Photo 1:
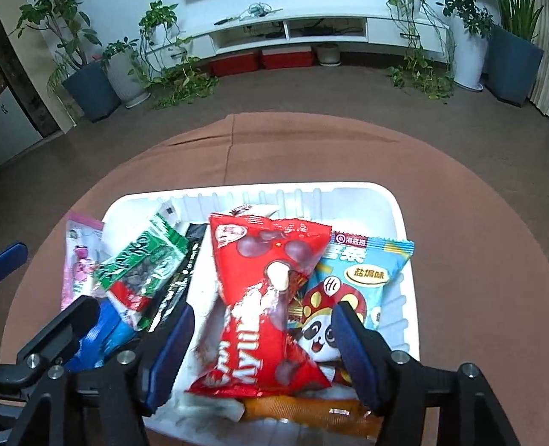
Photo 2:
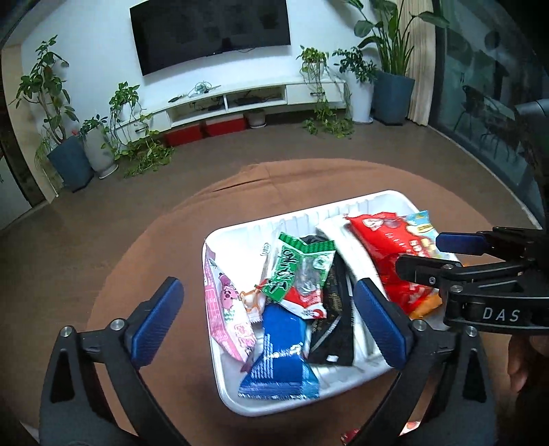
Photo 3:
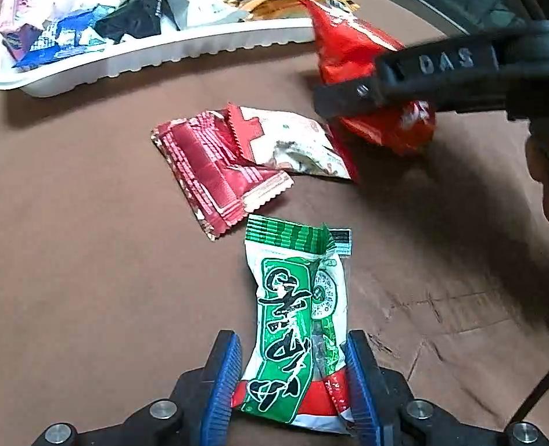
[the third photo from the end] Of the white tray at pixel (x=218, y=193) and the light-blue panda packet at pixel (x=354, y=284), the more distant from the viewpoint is the white tray.
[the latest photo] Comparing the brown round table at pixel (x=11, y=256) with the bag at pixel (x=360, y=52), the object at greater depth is the bag.
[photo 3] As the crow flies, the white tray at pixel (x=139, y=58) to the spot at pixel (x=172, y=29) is 5.1 centimetres.
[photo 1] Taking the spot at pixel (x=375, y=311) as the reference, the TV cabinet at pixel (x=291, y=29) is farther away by 128.4 centimetres.
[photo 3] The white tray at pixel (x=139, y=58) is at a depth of 19.2 centimetres.
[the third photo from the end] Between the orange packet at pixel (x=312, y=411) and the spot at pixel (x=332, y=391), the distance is 1.6 centimetres.
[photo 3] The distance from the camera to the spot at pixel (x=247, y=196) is 15.5 centimetres.
